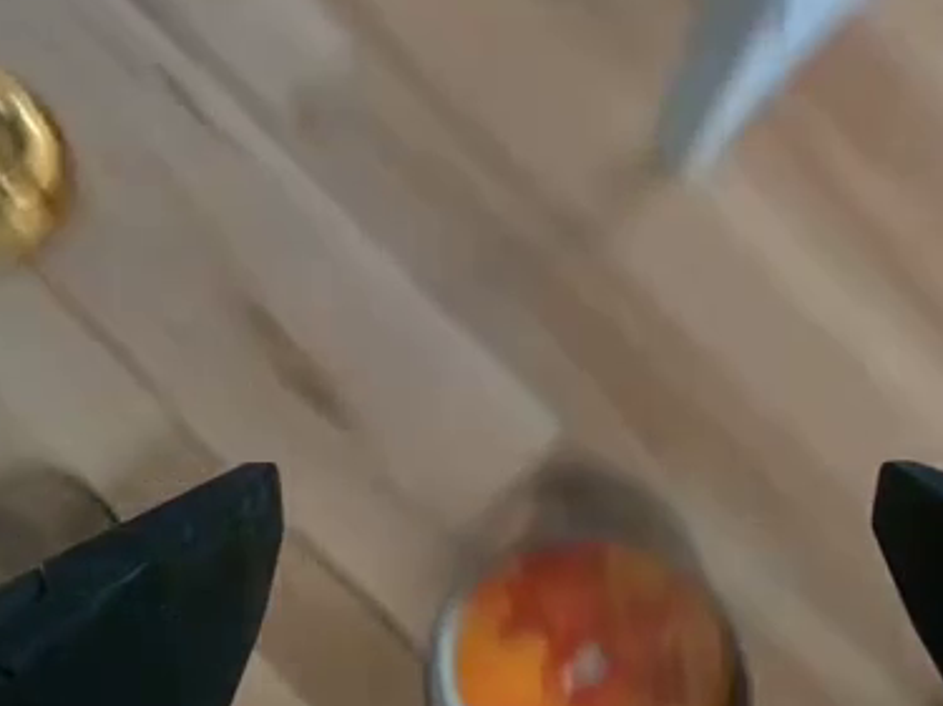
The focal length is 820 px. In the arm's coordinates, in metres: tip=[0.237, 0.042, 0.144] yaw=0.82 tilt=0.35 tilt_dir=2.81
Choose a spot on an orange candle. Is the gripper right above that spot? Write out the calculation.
Orange candle: at (584, 654)
Spot straight below the gripper: (623, 387)
Error right in the picture ~ -0.007 m
Error up in the picture ~ -0.061 m
Picture right, in the arm's axes = (cos(yaw), sin(yaw)) = (cos(0.82), sin(0.82)) = (0.682, 0.731)
Picture up, in the arm's axes = (-sin(yaw), cos(yaw)) = (-0.731, 0.682)
Move = error right * picture right + error up * picture up = -0.007 * (0.682, 0.731) + (-0.061) * (-0.731, 0.682) = (0.040, -0.047) m
Target = tip + move = (0.237, 0.042) + (0.040, -0.047) = (0.277, -0.005) m
Distance to move = sqrt(0.040**2 + (-0.047)**2) = 0.062 m
Lined up (within 0.02 m)? 0.062 >= 0.02, so no
